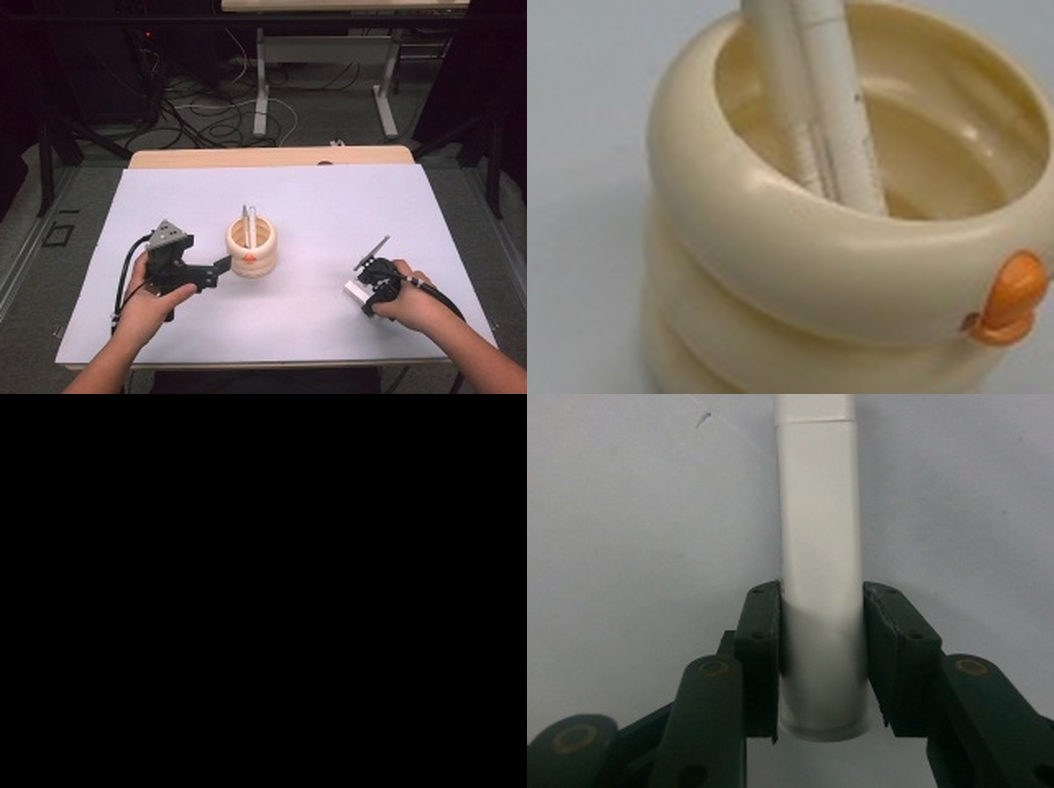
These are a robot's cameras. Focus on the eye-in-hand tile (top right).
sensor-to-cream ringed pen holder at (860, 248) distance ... 0.153 metres
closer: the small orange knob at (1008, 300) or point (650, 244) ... the small orange knob at (1008, 300)
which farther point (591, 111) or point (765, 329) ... point (591, 111)
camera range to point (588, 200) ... 0.276 metres
